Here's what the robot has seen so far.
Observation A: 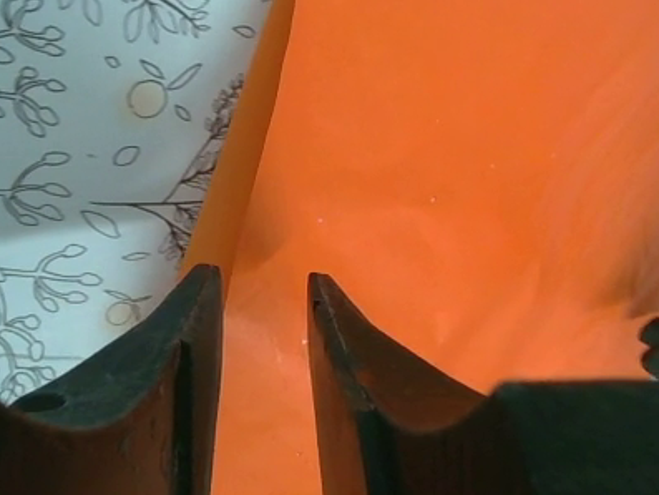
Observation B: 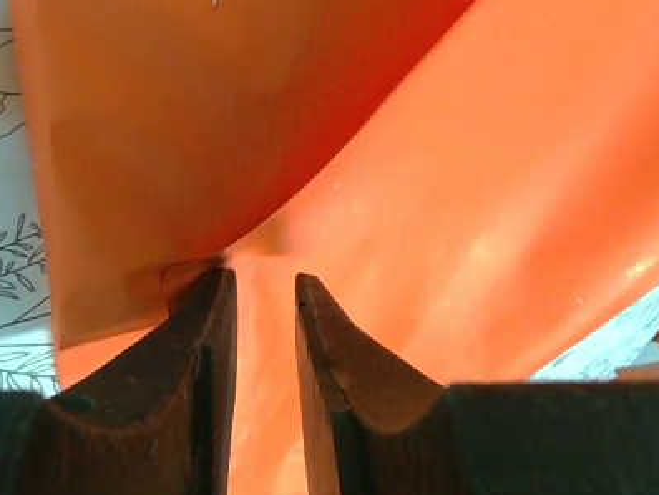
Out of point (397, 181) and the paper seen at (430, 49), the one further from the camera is point (397, 181).
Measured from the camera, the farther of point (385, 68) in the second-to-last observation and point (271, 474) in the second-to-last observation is point (271, 474) in the second-to-last observation.
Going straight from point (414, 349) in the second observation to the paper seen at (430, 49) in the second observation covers 11.4 cm.
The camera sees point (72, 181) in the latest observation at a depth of 10.3 cm.
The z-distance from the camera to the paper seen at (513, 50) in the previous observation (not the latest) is 19.8 cm.
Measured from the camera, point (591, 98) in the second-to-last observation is 23.2 cm away.
